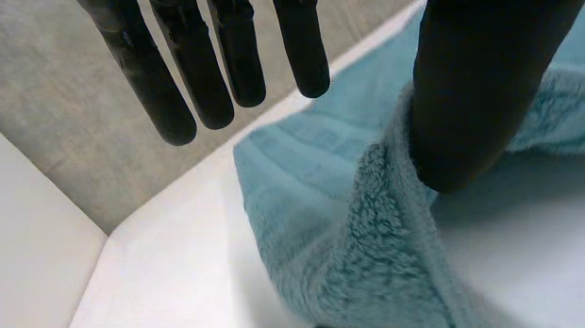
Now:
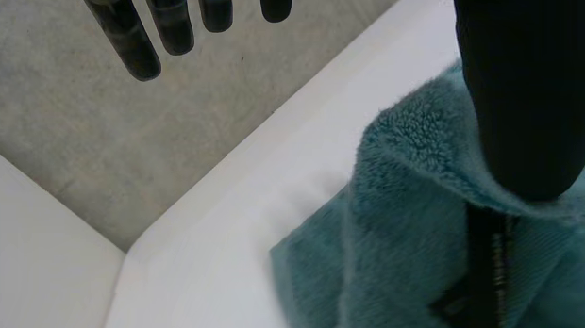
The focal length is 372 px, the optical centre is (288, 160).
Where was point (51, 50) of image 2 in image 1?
[57, 35]
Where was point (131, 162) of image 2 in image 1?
[122, 148]
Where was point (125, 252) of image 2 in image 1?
[107, 234]
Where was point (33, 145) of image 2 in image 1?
[30, 123]
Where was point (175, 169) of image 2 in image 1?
[164, 159]
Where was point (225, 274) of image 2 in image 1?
[198, 253]
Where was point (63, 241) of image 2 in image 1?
[49, 216]
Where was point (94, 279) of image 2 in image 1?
[75, 255]
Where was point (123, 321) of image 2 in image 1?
[99, 294]
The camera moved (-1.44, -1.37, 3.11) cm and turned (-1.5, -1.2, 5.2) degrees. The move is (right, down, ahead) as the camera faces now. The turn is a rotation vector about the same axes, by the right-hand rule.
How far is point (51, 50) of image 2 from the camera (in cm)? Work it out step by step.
In image 1: (57, 35)
Lens distortion: small
Without the rotation = (57, 35) rotated by (1.5, 1.2, -5.2) degrees = (55, 47)
Shift in x = 55 - 51 = 4 px, too small to triangulate
Depth by eye: about 52.0 cm
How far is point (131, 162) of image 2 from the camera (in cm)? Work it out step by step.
In image 1: (122, 148)
Lens distortion: small
Without the rotation = (122, 148) rotated by (1.5, 1.2, -5.2) degrees = (130, 153)
Shift in y = 153 - 162 = -9 px, too small to triangulate
Depth by eye: about 58.5 cm
